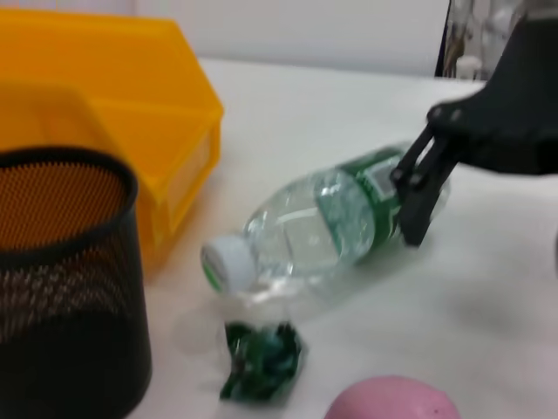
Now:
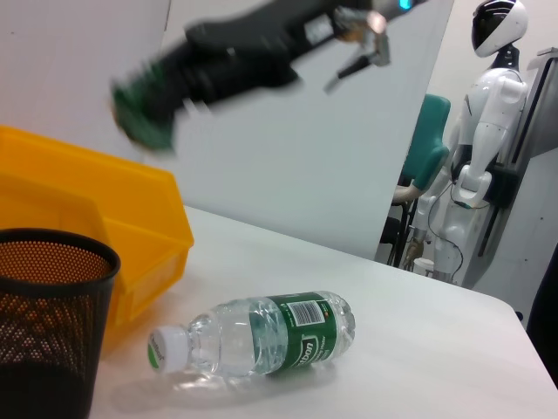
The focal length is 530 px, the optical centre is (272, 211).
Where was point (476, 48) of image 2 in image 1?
out of view
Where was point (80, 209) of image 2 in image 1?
[63, 108]
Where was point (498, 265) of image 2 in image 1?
hidden
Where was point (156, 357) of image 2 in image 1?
[216, 278]
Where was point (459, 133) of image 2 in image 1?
out of view
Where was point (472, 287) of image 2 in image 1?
hidden
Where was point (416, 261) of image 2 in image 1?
[459, 62]
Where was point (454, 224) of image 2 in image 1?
[503, 9]
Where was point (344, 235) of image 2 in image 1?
[395, 55]
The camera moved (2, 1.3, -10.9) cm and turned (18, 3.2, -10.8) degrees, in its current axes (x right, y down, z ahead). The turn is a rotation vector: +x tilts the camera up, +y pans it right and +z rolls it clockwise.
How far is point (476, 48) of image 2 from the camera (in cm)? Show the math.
Match in image 1: out of view, so can't triangulate
Depth by eye ~ 190.4 cm
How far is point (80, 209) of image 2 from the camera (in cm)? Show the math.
Match in image 1: (63, 108)
Lens distortion: small
Corrected for the turn = (63, 108) rotated by (-18, -3.2, 10.8) degrees = (41, 234)
Parallax in x = 41 - 80 = -39 px
Pixels from centre = 41 - 272 = -231 px
Depth = (focal length * move right - pixels from centre * move ahead) / parallax = (530 * 2 - (-231) * (-10.9)) / (-39) = (1060 - 2517.9) / (-39) = -1457.9 / (-39) = 37.4 cm
